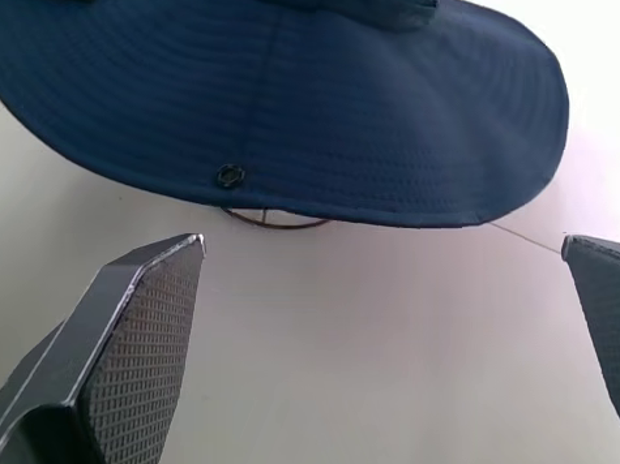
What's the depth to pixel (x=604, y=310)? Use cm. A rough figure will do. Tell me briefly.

Pixel (x=604, y=310) lies at roughly 9 centimeters from the camera.

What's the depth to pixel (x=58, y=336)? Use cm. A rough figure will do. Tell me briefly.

Pixel (x=58, y=336) lies at roughly 6 centimeters from the camera.

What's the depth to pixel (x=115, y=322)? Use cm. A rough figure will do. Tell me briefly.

Pixel (x=115, y=322) lies at roughly 7 centimeters from the camera.

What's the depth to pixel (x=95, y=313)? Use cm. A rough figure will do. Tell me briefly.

Pixel (x=95, y=313) lies at roughly 7 centimeters from the camera.

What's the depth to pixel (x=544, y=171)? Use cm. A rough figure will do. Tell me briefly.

Pixel (x=544, y=171) lies at roughly 20 centimeters from the camera.

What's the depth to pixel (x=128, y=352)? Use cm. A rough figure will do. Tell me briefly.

Pixel (x=128, y=352) lies at roughly 7 centimeters from the camera.

